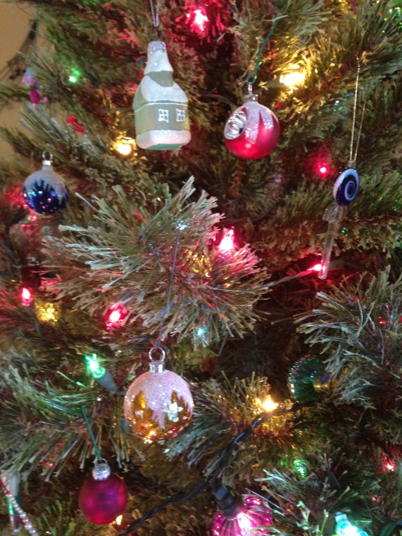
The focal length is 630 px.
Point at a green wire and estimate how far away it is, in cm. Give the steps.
Pixel: (260, 54)
Endpoints: (249, 82), (276, 19)
Size in the image = √((276 - 249)² + (82 - 19)²) = 69 px
Physical size ≈ 5.8 cm
Distance from the camera = focal length · physical size / size in the image = 630 · 5.8 / 69 = 53.0 cm
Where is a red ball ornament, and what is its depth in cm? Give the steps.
Pixel: (252, 130)
Endpoints: (249, 159), (250, 85)
Size in the image = √((250 - 249)² + (159 - 85)²) = 74 px
Physical size ≈ 6.1 cm
Distance from the camera = focal length · physical size / size in the image = 630 · 6.1 / 74 = 51.9 cm
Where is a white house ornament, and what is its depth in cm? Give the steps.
Pixel: (160, 105)
Endpoints: (155, 41), (164, 150)
Size in the image = √((164 - 155)² + (150 - 41)²) = 109 px
Physical size ≈ 8.7 cm
Distance from the camera = focal length · physical size / size in the image = 630 · 8.7 / 109 = 50.3 cm
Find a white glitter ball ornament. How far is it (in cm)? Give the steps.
Pixel: (158, 403)
Endpoints: (153, 440), (164, 353)
Size in the image = √((164 - 153)² + (440 - 353)²) = 88 px
Physical size ≈ 6.5 cm
Distance from the camera = focal length · physical size / size in the image = 630 · 6.5 / 88 = 46.5 cm
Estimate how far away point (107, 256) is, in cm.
44.5
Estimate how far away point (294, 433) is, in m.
0.533
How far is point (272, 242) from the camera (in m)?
0.568
